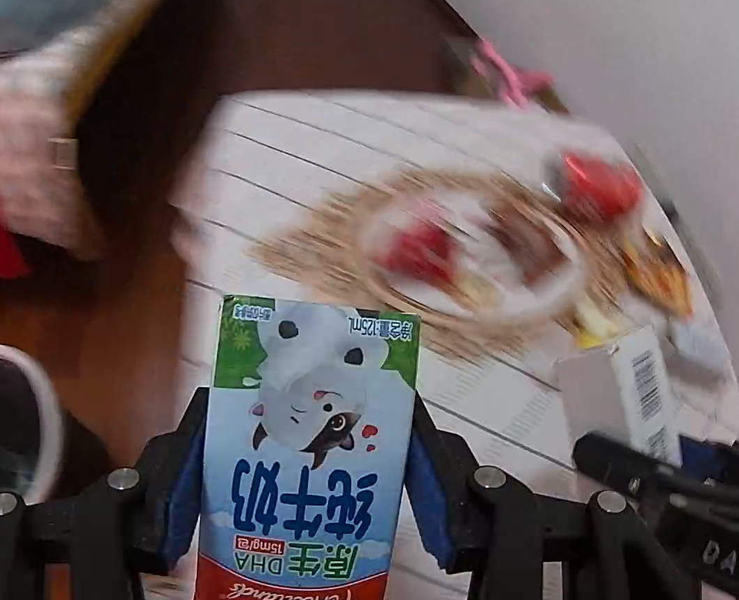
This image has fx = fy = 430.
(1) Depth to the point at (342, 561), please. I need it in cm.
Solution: Around 8.8 cm.
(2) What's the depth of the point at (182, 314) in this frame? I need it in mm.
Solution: The point at (182, 314) sits about 742 mm away.
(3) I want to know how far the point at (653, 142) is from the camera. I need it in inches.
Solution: About 29.5 in from the camera.
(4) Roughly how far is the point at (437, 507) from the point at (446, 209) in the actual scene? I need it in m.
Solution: approx 0.333 m
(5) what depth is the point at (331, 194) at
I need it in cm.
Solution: The camera is 37.1 cm from the point at (331, 194).
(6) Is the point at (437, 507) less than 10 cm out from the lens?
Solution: Yep
